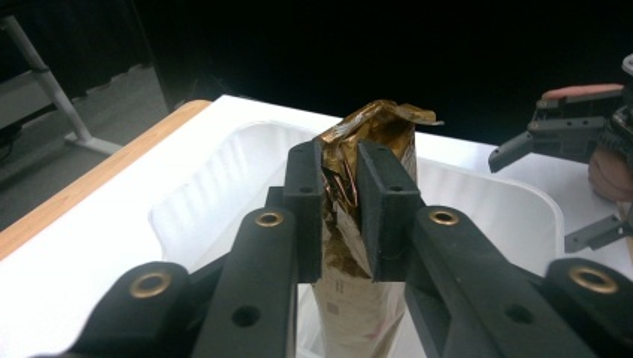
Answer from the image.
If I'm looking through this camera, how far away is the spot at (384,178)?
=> 8.7 centimetres
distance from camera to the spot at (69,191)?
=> 39.0 centimetres
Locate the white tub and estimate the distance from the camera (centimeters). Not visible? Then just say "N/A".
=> (193,202), 24.0 centimetres
